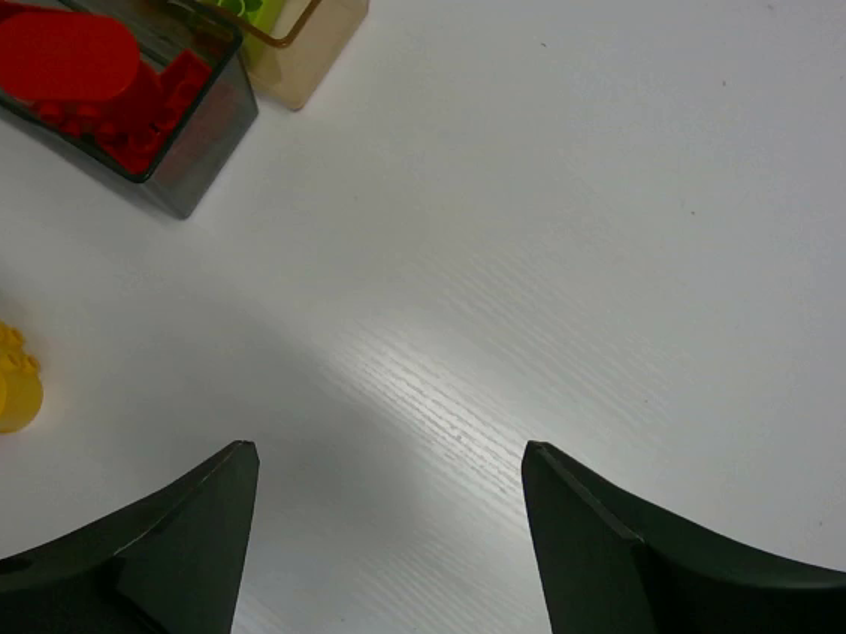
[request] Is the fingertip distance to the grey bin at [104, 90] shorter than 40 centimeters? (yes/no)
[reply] Yes.
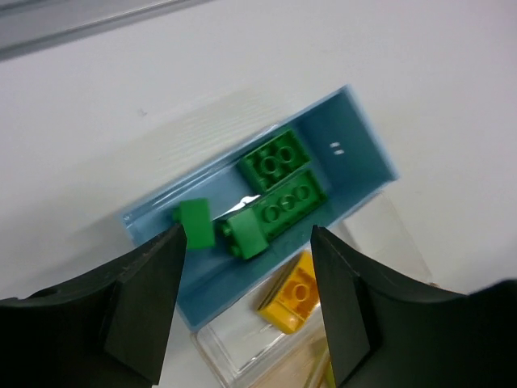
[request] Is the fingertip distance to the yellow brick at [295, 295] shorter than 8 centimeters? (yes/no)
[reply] No.
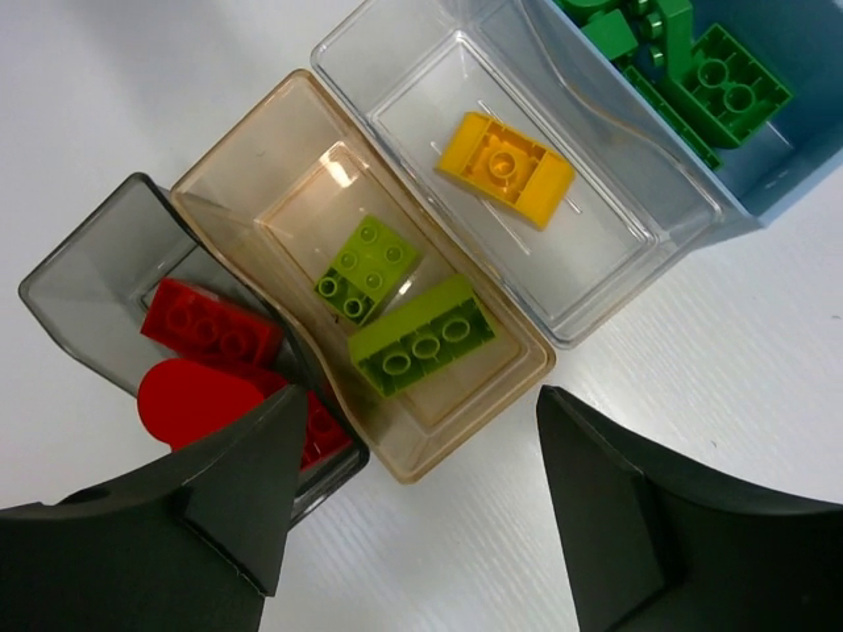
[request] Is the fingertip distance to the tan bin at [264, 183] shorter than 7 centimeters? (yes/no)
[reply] No.
